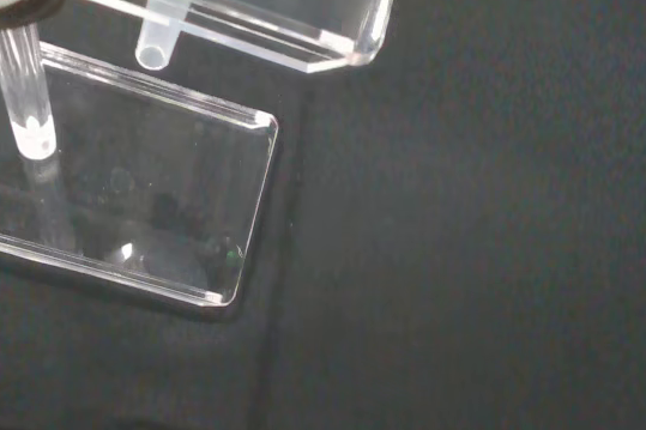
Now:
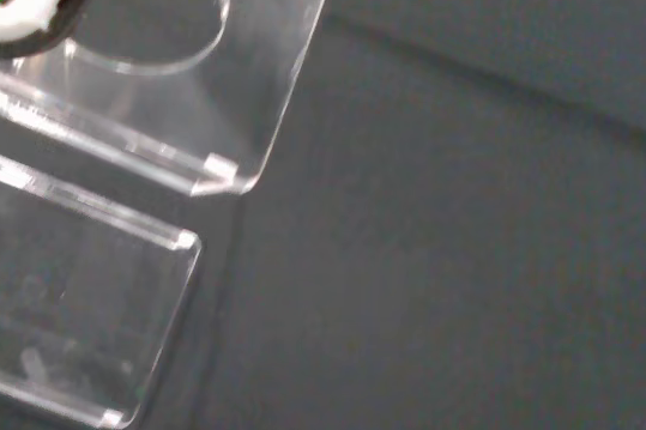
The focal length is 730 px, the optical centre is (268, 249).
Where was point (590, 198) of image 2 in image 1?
out of view
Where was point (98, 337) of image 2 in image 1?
[188, 224]
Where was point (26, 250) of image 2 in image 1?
[109, 144]
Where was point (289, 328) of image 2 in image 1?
[376, 201]
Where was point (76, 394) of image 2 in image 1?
[174, 280]
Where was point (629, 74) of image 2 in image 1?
out of view
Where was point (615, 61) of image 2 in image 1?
out of view
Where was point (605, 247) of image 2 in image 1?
out of view
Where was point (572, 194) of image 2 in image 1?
out of view
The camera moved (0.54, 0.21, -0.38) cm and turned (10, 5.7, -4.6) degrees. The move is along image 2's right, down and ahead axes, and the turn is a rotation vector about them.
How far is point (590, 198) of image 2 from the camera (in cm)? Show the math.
In image 1: out of view, so can't triangulate
Depth by eye ≈ 46.8 cm
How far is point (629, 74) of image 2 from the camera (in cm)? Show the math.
In image 1: out of view, so can't triangulate
Depth by eye ≈ 54.0 cm
